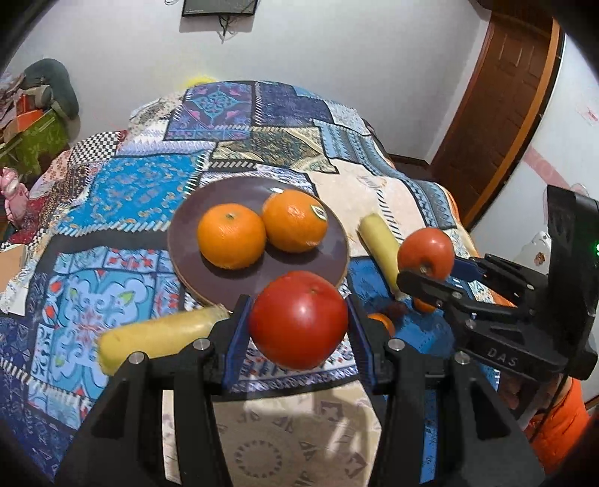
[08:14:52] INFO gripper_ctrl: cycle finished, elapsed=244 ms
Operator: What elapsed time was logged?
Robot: 244 ms
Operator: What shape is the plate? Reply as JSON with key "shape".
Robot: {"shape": "round"}
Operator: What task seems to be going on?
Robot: picking up and sorting produce
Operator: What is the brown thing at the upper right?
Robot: a door
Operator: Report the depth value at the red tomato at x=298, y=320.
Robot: 0.086 metres.
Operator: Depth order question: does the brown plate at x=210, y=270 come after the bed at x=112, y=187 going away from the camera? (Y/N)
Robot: N.
